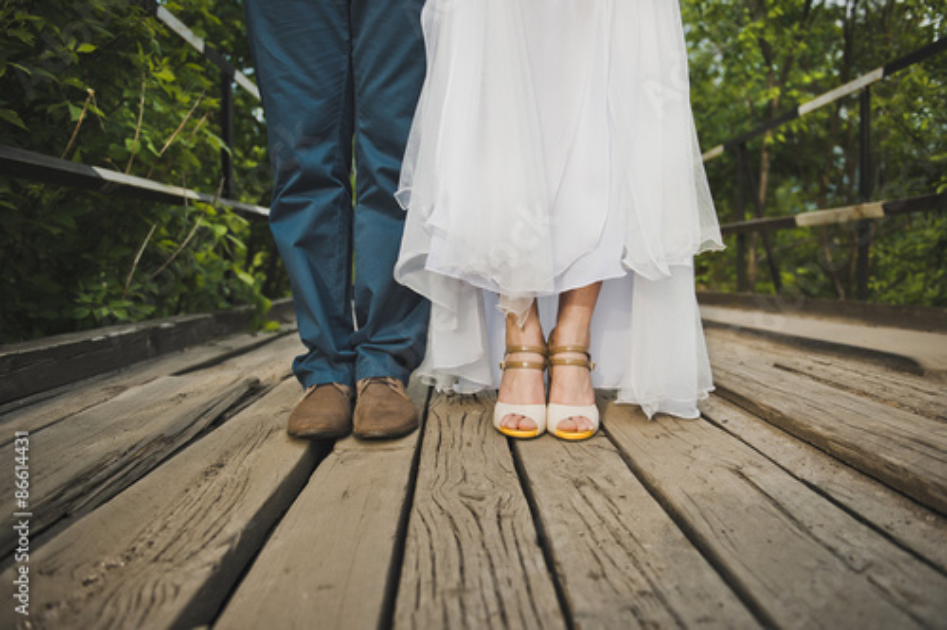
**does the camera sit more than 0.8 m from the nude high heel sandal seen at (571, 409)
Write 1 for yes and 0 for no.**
1

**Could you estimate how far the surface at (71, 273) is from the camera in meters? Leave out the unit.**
1.70

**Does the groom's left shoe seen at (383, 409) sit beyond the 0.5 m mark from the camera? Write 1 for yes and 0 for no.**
1

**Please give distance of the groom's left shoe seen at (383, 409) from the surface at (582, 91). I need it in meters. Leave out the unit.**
0.67

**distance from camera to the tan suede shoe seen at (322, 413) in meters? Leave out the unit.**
1.12

